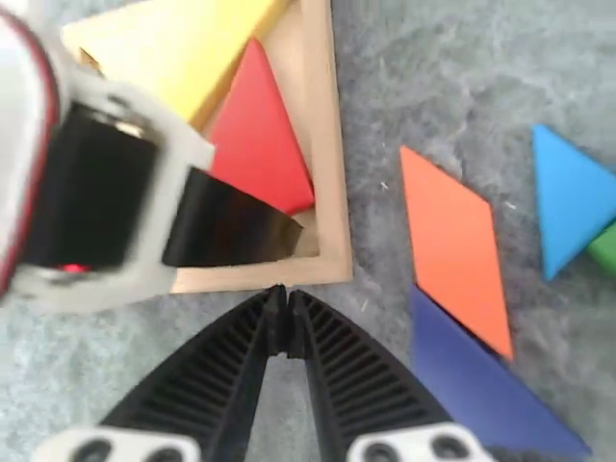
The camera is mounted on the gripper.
What is the Euclidean distance between the light blue triangle @ [568, 198] and the spot at pixel [131, 324] (centimeters)?
17.0

Depth to the light blue triangle @ [568, 198], please. Use centimeters.
13.1

Give me the range from the camera to the orange parallelogram @ [453, 250]. Use centimeters.
13.9

Depth check: which is nearer the camera, the dark blue triangle @ [471, 386] or the spot at pixel [127, 243]?
spot at pixel [127, 243]

From the camera, how far is the spot at pixel [52, 192] (centimeters)?
7.9

Which one is more in the foreground, the spot at pixel [139, 224] or the spot at pixel [525, 134]?
spot at pixel [139, 224]

Can you tell how far the spot at pixel [235, 153] is from the camera (centimeters)?
16.6

Work out how far the spot at pixel [87, 199] is from the camera's viewpoint. Use centimeters.
8.4

